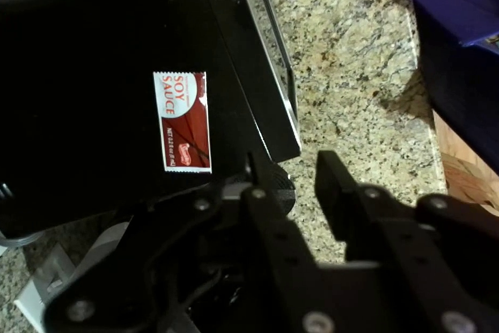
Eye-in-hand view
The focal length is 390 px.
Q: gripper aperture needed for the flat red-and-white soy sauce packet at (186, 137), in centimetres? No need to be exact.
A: Best guess: 4cm.
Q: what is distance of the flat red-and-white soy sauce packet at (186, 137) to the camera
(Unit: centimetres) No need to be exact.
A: The camera is 35cm from the flat red-and-white soy sauce packet at (186, 137).
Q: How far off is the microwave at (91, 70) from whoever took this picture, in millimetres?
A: It's about 331mm away.
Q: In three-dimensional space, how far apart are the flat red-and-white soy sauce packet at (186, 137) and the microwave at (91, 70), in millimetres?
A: 98mm or so.
